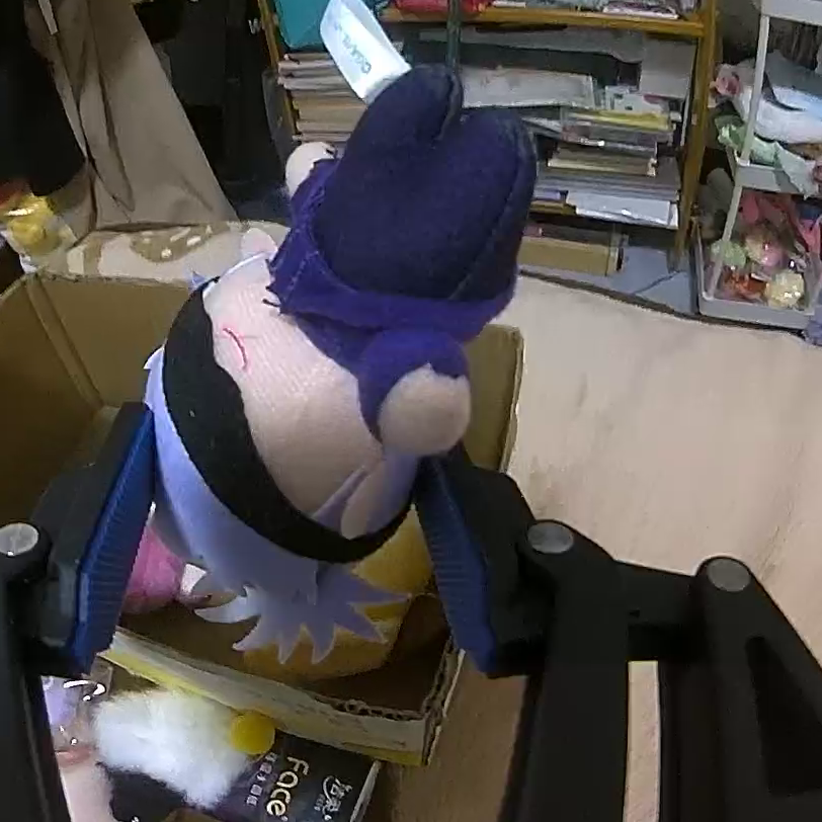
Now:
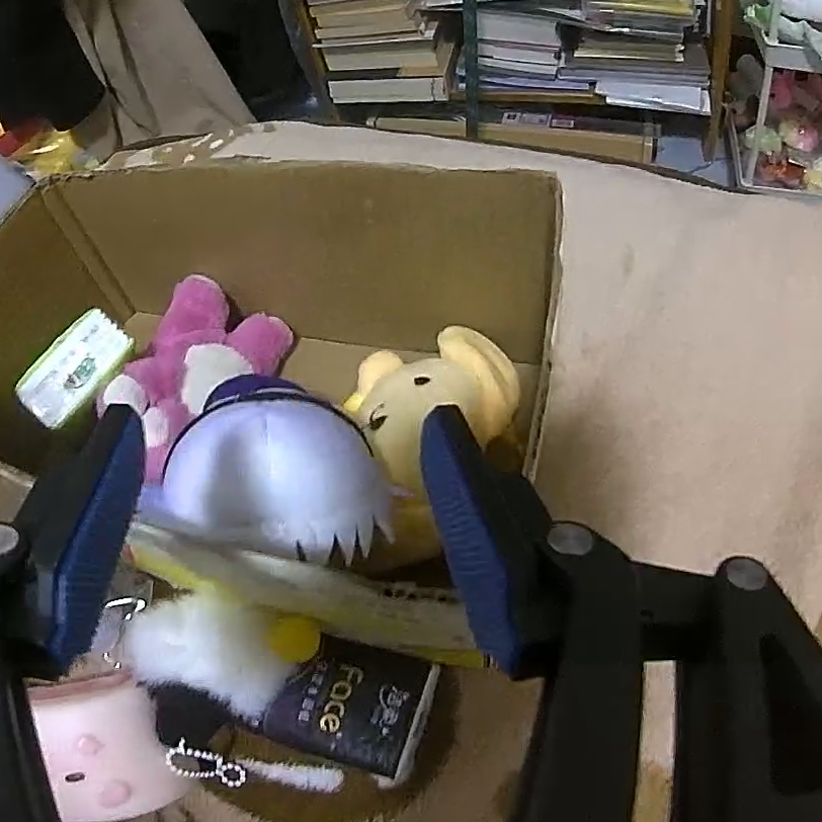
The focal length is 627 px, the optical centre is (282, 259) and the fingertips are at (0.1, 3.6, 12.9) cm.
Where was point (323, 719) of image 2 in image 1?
[270, 803]
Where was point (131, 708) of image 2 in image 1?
[88, 784]
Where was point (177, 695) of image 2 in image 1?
[136, 782]
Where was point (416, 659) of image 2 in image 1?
[359, 756]
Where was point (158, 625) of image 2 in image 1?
[125, 716]
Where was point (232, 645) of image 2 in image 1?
[193, 738]
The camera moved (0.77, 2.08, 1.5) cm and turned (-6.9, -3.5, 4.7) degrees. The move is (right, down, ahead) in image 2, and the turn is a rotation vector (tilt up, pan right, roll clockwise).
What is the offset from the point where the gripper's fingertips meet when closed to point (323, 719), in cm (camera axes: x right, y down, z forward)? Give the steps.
Same point in image 1: (270, 803)
Lens distortion: too large to triangulate
Depth by eye ≈ 17.3 cm
Right of the camera ≈ 1.4 cm
Down from the camera ≈ 15.9 cm
From the fingertips = (right, down, depth) - fingertips = (1.4, 15.9, 17.3) - (0.1, 3.6, 12.9) = (1.3, 12.3, 4.4) cm
Is that point where the fingertips would close? no
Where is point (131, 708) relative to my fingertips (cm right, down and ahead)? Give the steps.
Same point in image 1: (88, 784)
Lens distortion: too large to triangulate
Depth by eye ≈ 17.3 cm
Right of the camera ≈ -5.3 cm
Down from the camera ≈ 15.7 cm
From the fingertips = (right, down, depth) - fingertips = (-5.3, 15.7, 17.3) - (0.1, 3.6, 12.9) = (-5.4, 12.1, 4.4) cm
Is that point where the fingertips would close? no
